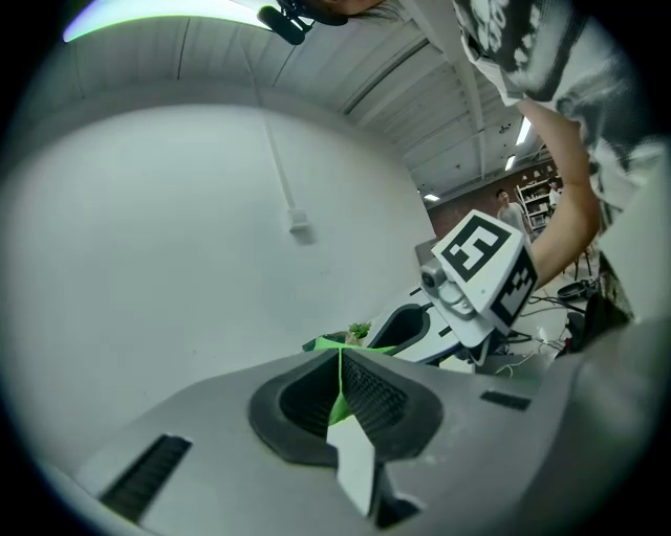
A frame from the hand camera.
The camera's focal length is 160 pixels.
Q1. Along the viewing direction, how far away is the point at column 334, row 138? No need to be exact. Tell me briefly.
A1. I'd estimate 104 centimeters.

Q2. Find the depth of the point at column 217, row 334. No need to be exact. Tell me briefly.
A2. The point at column 217, row 334 sits about 43 centimeters away.

Q3. What's the additional depth of the point at column 432, row 206 compared with the point at column 298, row 349? No need to be exact. Tell me briefly.
A3. Around 428 centimeters deeper.

Q4. How far back from the lens is the point at column 233, row 243? No need to be exact. Tell me briefly.
A4. That's 52 centimeters.

Q5. Is it the point at column 459, row 150 or the point at column 389, row 334 that's farther from the camera? Tell me briefly.
A5. The point at column 459, row 150 sits farther back.

